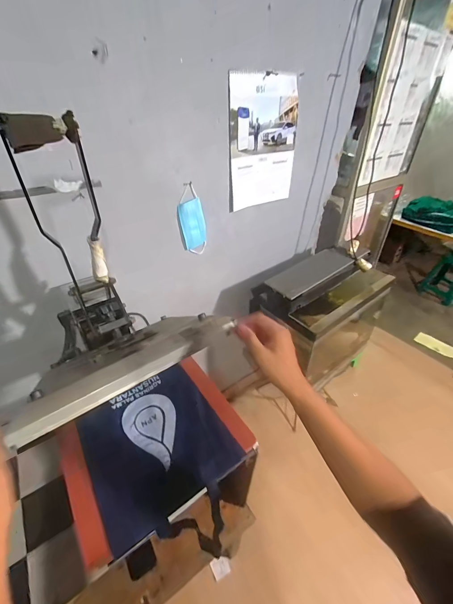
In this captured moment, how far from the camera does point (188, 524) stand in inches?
22.27

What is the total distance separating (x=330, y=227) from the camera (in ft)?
5.171

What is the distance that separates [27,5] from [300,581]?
2.034 metres

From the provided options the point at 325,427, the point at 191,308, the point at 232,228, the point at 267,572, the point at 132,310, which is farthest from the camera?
the point at 232,228

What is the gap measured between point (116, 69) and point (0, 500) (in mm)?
879

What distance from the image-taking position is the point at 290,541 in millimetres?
1256

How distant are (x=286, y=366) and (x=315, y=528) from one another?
53.15 inches

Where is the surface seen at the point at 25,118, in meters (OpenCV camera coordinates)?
(-0.323, -0.295, 0.437)

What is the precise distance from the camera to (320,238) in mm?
1683

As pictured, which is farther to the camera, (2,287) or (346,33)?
(346,33)

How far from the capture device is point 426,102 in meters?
1.396

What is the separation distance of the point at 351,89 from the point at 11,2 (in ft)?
3.855

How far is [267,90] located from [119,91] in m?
0.502

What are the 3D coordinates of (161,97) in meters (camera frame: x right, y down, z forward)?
(-0.180, -0.569, 0.755)

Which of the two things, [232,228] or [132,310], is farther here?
[232,228]

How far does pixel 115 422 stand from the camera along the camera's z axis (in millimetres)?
666

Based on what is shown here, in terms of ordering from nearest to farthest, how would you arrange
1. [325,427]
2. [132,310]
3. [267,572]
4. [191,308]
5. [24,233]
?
[325,427] → [24,233] → [132,310] → [191,308] → [267,572]

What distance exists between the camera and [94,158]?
28.99 inches

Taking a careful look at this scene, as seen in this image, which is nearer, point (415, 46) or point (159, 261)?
point (159, 261)

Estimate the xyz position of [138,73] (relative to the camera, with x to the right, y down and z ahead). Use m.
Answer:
(-0.226, -0.590, 0.699)

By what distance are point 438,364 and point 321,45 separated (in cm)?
238.1

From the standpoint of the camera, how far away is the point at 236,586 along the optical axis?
1.161 meters

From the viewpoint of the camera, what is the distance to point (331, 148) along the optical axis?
1250 millimetres
